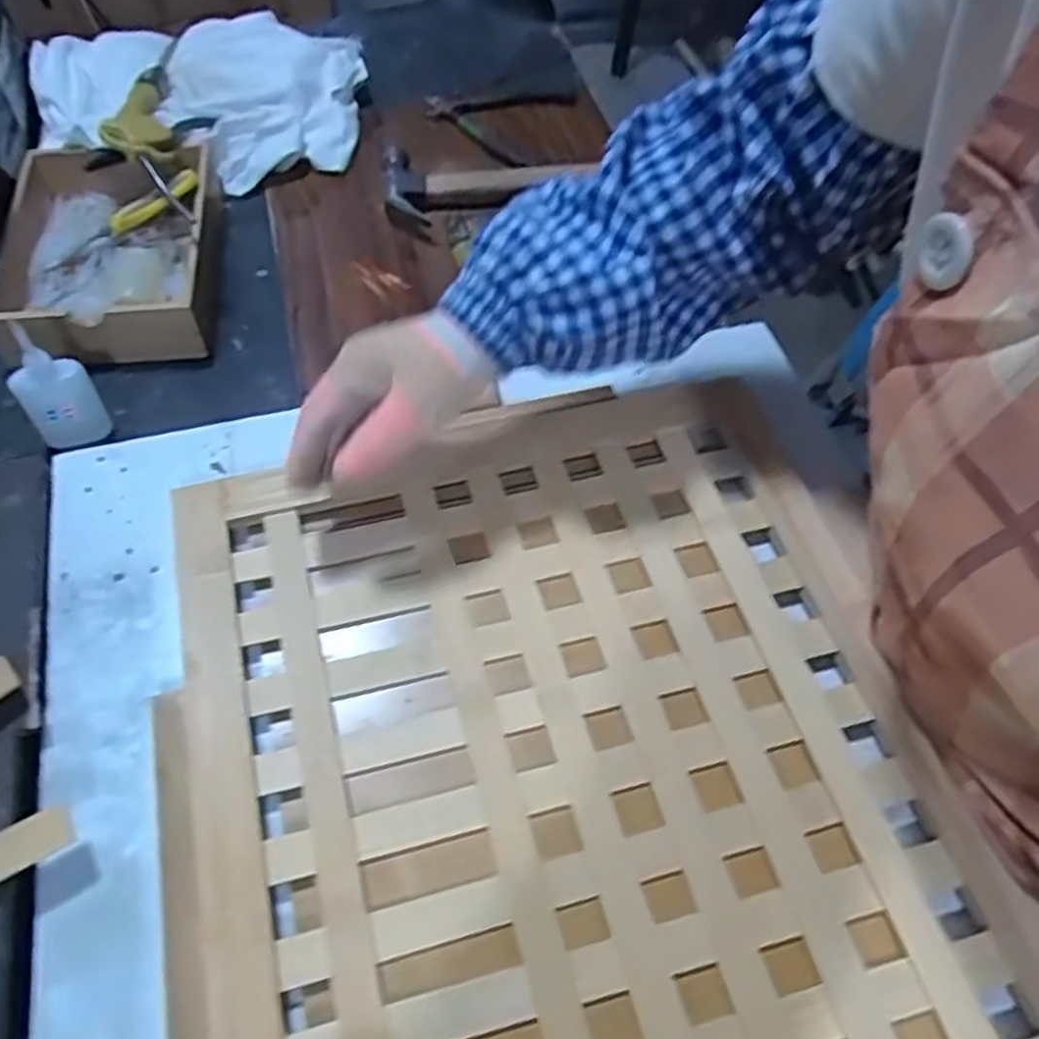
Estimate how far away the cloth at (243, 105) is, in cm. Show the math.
Endpoints: (39, 118), (367, 78)
Real size ≈ 31.6 cm
Apparent size = √((367 − 39)² + (118 − 78)²) = 330 px
Focal length ≈ 790 px
Depth = focal length × real size / apparent size = 790 × 31.6 / 330 = 75.6 cm
